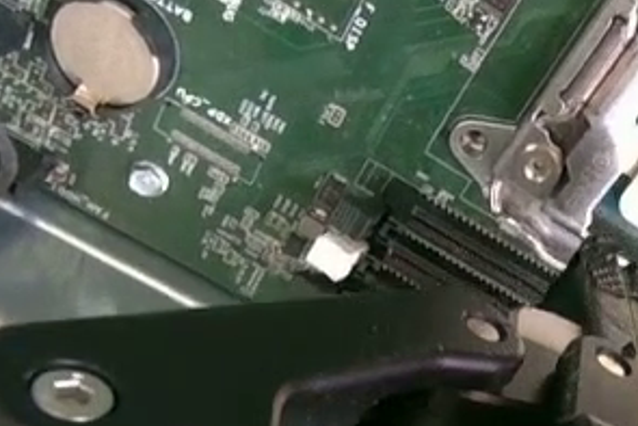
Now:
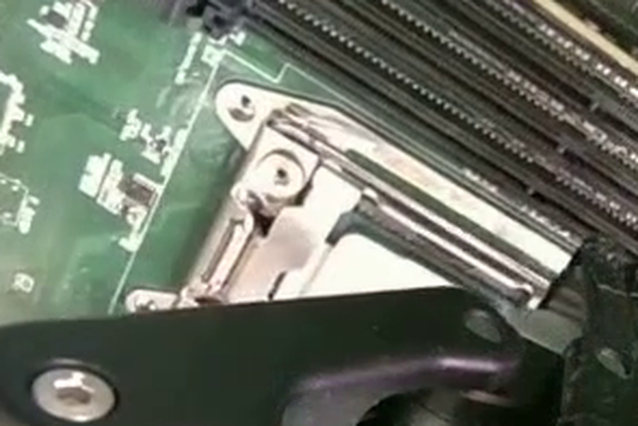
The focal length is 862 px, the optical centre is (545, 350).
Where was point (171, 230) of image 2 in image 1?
[522, 44]
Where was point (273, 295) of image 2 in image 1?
out of view
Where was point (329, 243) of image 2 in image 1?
out of view
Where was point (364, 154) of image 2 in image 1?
out of view
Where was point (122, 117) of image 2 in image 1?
out of view
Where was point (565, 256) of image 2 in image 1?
out of view
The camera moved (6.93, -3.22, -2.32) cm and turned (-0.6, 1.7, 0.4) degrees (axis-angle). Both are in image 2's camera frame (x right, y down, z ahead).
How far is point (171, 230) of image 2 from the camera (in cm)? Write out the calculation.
In image 1: (522, 44)
Lens distortion: small
With the camera's turn undone = (522, 44) rotated by (0.6, -1.7, -0.4) degrees = (494, 34)
Disparity in x = 494 − 171 = 323 px
Pixels from centre = 494 − 545 = -51 px
Depth = (focal length × move right − pixels from centre × move ahead) / disparity = (862 × 6.93 − (-51) × (-2.32)) / 323 = (5973.66 − 118.32) / 323 = 5855.34 / 323 = 18.1 cm
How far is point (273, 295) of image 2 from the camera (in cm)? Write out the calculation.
In image 1: out of view, so can't triangulate
Estimated depth ≈ 17.8 cm
